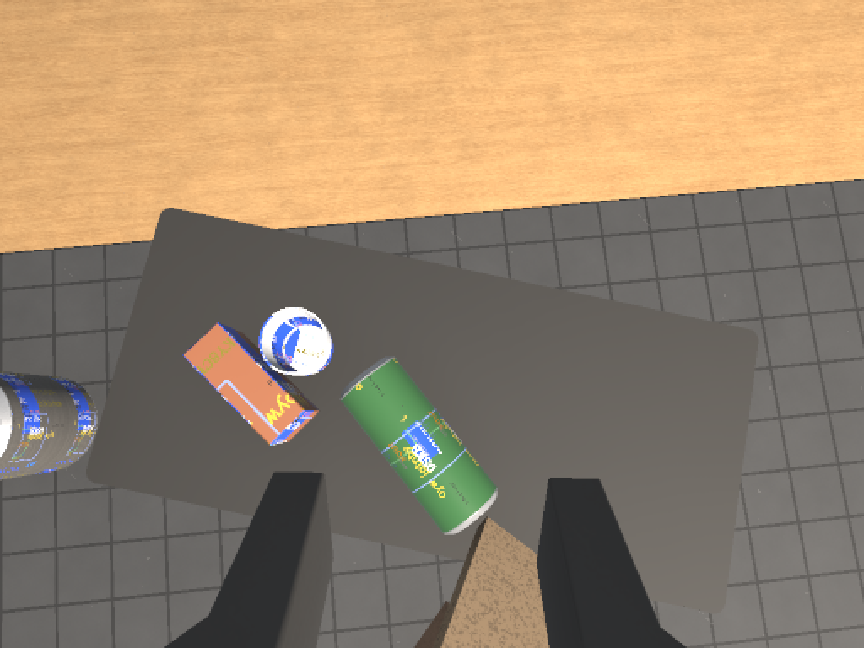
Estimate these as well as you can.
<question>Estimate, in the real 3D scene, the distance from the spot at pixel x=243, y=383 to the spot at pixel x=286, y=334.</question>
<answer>approx. 70 mm</answer>
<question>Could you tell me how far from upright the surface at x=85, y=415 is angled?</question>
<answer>approx. 0 degrees</answer>
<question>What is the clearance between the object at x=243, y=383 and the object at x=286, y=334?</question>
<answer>approx. 4 mm</answer>
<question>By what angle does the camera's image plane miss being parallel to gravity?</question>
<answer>approx. 82 degrees</answer>
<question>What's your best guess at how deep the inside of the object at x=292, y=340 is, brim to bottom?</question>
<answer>approx. 61 mm</answer>
